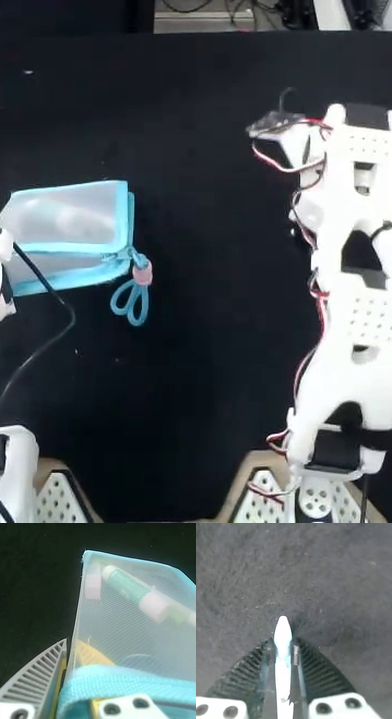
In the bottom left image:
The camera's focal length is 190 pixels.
[request] Which one is deeper in the image, the surface at column 148, row 541 or the surface at column 9, row 618? Answer in JSON.
[reply] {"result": "surface at column 148, row 541"}
[request] How far does the surface at column 27, row 619 lie from the point of view of this shot, in cm? Answer in JSON.
[reply] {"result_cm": 26.6}
[request] Please determine whether the surface at column 41, row 544 is closer to the camera than the surface at column 0, row 659. Answer in JSON.
[reply] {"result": false}
[request] Give the depth of the surface at column 85, row 538 relative to the camera. Report lengths in cm. Answer in JSON.
[reply] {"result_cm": 30.8}
[request] Could you tell me how far apart the surface at column 0, row 659 and the surface at column 9, row 618 really are, in cm? Answer in JSON.
[reply] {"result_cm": 5.8}
[request] Measure the surface at column 27, row 619 to the surface at column 41, row 544, straight line. Report lengths in cm. Answer in JSON.
[reply] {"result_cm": 12.4}
